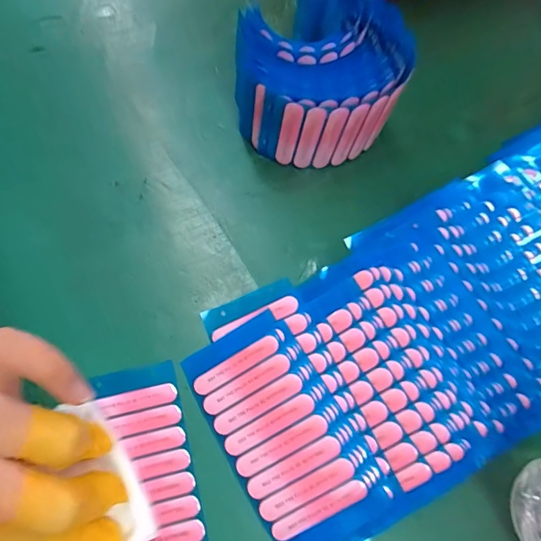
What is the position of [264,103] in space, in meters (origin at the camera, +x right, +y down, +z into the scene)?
(-0.004, -0.089, 0.237)

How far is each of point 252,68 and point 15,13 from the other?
0.206 meters

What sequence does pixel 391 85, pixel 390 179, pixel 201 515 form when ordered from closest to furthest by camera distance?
1. pixel 201 515
2. pixel 391 85
3. pixel 390 179

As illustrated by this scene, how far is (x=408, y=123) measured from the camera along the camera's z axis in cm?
30.3

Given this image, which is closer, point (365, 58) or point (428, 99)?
point (365, 58)

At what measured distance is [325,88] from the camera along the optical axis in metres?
0.235

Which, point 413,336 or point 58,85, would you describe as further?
point 58,85

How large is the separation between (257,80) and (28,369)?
7.04 inches

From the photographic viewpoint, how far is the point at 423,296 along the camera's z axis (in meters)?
0.222

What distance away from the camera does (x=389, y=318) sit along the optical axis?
21.7cm

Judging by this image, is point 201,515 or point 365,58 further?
point 365,58

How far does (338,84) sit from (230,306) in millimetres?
132

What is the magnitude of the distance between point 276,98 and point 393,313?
127 mm

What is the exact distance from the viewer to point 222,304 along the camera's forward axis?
24.2cm

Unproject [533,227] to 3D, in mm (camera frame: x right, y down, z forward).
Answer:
(143, -22, 249)

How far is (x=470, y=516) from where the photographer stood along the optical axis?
0.215 meters

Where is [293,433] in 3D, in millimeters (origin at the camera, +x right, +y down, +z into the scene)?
(11, 82, 206)

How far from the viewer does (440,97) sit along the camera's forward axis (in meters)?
0.321

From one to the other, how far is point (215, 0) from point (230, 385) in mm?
270

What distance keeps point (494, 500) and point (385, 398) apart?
8.3 cm

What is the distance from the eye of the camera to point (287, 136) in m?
0.252

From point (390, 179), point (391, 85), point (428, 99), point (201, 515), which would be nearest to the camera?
point (201, 515)

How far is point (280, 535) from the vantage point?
197 millimetres
